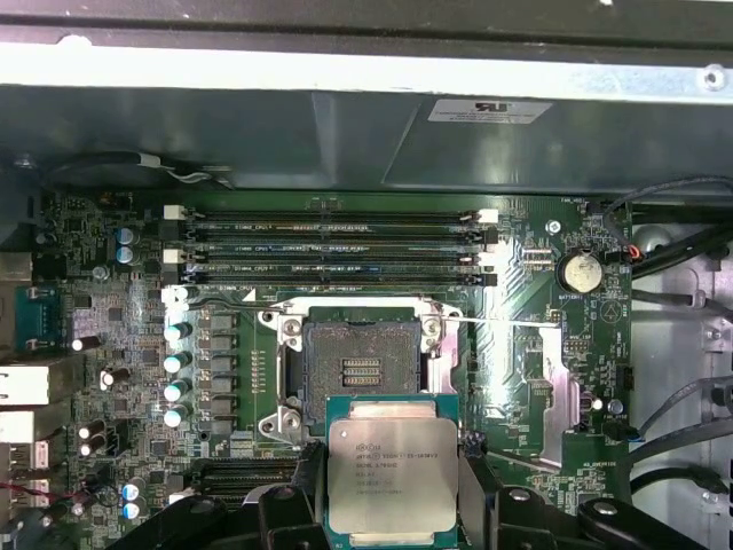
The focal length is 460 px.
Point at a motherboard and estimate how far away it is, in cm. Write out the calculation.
Pixel: (214, 314)
Edges: (69, 371), (629, 358)
Apparent size = √((629 − 69)² + (371 − 358)²) = 560 px
Physical size ≈ 28.5 cm
Distance from the camera = focal length × physical size ÷ apparent size = 460 × 28.5 ÷ 560 = 23.4 cm
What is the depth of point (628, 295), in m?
0.24
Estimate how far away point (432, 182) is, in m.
0.22
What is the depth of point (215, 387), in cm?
22.2
